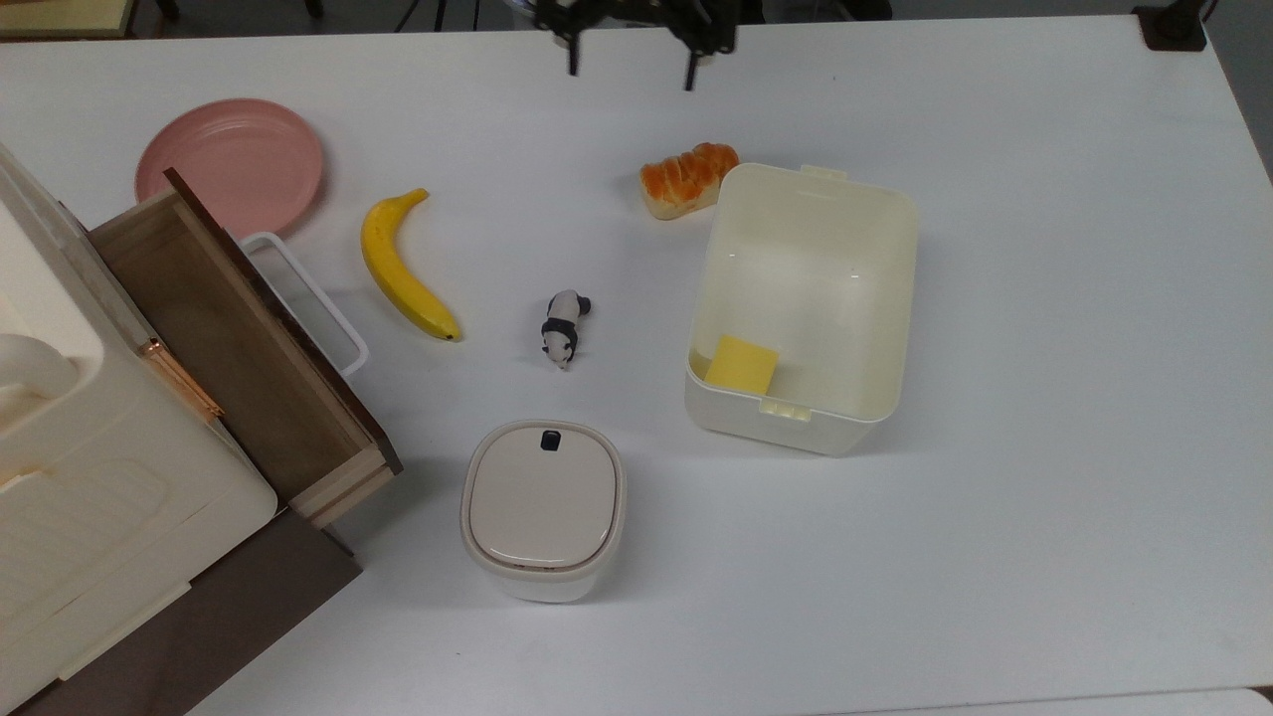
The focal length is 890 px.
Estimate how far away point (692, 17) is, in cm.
65.2
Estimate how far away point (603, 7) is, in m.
0.63
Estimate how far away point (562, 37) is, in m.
0.67
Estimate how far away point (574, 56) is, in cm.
68.7
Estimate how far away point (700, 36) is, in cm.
66.2
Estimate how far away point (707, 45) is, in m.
0.66
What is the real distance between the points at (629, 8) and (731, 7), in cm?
7.3
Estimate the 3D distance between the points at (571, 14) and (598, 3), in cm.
4.3
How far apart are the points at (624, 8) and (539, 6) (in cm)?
6.2
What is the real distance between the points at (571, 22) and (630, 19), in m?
0.04
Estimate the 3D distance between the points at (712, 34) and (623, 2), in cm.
7.3
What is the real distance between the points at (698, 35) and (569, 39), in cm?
9.8
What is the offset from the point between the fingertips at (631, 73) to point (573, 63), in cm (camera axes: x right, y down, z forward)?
-4.5, -0.2, -1.7
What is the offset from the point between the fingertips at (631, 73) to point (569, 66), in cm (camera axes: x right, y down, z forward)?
-4.8, -0.1, -1.4
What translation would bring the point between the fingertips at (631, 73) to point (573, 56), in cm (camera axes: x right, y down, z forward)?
-4.4, -0.5, -2.4
